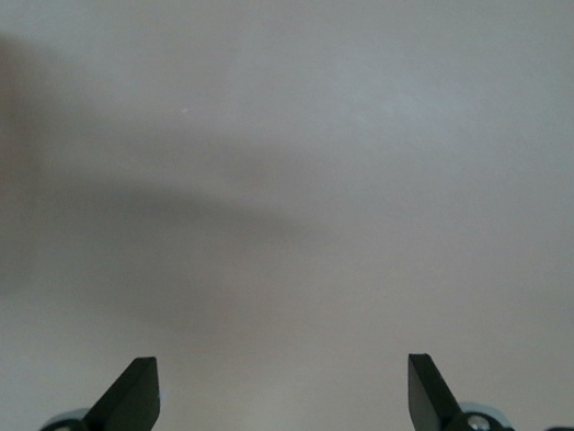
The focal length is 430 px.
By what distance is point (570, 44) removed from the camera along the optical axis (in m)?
0.48

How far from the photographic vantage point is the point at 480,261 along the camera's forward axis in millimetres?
547

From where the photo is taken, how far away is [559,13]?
0.47 m

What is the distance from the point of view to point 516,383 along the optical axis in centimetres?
58.3

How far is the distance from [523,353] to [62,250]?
64.7 cm

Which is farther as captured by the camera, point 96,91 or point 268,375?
point 268,375

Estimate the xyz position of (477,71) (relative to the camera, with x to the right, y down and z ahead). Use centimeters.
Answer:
(22.9, -17.3, 49.3)

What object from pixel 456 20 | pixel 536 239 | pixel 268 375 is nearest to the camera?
pixel 456 20

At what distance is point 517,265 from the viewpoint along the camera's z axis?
544 millimetres

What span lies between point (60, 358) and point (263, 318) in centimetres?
29.9

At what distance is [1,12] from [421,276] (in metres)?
0.61

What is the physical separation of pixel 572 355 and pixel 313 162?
45.0 cm

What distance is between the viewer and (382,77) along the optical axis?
0.50m

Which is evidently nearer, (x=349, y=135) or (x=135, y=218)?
(x=349, y=135)

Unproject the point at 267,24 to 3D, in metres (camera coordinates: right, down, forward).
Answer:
(-0.022, -0.227, 0.501)

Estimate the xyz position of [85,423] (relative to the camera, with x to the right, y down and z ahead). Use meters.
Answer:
(-0.054, 0.056, 0.117)

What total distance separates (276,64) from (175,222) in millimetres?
239

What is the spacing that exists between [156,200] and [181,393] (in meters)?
0.28

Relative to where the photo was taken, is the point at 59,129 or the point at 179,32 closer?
the point at 179,32

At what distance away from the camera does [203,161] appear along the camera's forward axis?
0.54 m

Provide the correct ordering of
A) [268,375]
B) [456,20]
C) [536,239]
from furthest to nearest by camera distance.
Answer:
[268,375]
[536,239]
[456,20]

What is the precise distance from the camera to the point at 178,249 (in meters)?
0.57

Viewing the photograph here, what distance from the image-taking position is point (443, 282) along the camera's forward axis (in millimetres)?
557
